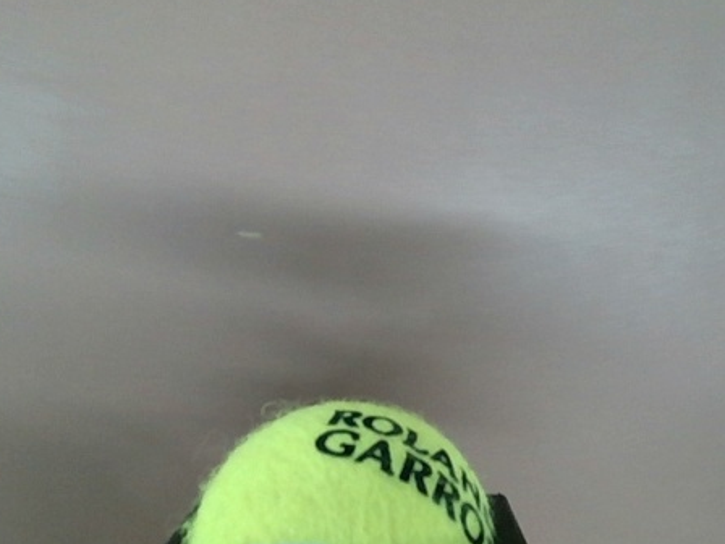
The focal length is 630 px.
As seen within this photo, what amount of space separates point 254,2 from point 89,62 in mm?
97

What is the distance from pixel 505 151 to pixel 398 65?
0.231ft

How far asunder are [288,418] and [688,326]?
25.3 cm

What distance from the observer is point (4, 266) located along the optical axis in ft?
1.199

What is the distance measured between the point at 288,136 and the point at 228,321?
105 millimetres

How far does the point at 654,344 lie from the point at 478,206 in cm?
11.6

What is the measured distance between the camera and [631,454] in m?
0.319

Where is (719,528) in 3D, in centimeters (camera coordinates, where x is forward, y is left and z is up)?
(31.5, -18.9, -13.6)

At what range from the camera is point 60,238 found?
0.360 m

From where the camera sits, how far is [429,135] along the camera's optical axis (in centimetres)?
32.5

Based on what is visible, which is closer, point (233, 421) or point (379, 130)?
point (379, 130)

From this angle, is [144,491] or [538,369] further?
[144,491]

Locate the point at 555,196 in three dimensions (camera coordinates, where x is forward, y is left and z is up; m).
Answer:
(0.317, -0.099, 0.038)

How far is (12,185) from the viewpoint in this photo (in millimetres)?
361

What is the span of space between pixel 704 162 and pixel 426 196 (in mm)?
140

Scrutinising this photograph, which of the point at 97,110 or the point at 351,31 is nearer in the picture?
the point at 351,31

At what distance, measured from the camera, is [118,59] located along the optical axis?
1.140 feet

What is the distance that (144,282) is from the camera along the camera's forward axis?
0.353m

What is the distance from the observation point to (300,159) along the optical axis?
1.103 feet

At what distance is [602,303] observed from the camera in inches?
12.48

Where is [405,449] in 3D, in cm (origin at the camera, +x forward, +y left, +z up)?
(12.9, -0.9, -3.7)
